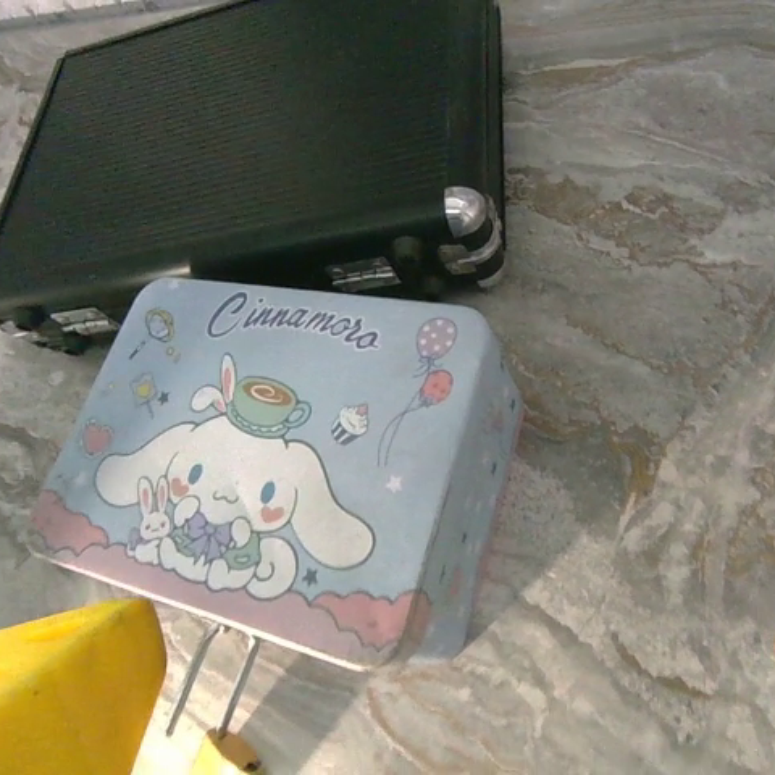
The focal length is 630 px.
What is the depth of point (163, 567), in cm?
22.9
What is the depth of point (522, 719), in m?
0.243
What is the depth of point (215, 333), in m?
0.264
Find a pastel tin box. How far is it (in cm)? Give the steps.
Pixel: (281, 464)
Endpoints: (236, 626), (321, 293)
Apparent size = sqrt((321 - 236)^2 + (626 - 293)^2) = 344 px
Real size ≈ 12.8 cm
Distance from the camera = focal length * real size / apparent size = 630 * 12.8 / 344 = 23.4 cm
